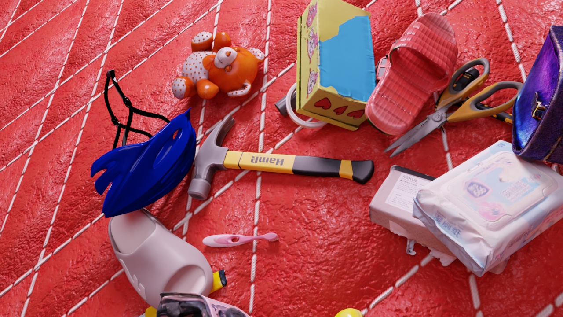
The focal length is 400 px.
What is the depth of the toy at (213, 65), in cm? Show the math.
Endpoints: (172, 91), (264, 54)
True size ≈ 20.0 cm
Size in pixels = sqrt((264 - 172)^2 + (91 - 54)^2) = 99 px
Distance from the camera = focal length * true size / size in pixels = 400 * 20.0 / 99 = 80.8 cm
